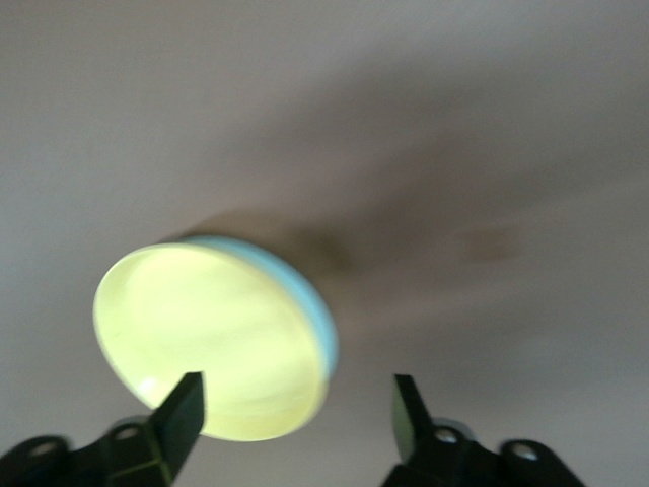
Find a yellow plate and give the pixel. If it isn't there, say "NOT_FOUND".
[213, 340]

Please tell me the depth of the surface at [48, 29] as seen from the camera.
The camera sees the surface at [48, 29] at a depth of 249 mm.

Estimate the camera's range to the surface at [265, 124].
The surface at [265, 124] is at a depth of 245 mm.

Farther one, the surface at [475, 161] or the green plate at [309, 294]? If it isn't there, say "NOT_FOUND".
Checking the surface at [475, 161] against the green plate at [309, 294], the farther from the camera turns out to be the green plate at [309, 294].

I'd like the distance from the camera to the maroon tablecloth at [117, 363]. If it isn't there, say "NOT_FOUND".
NOT_FOUND

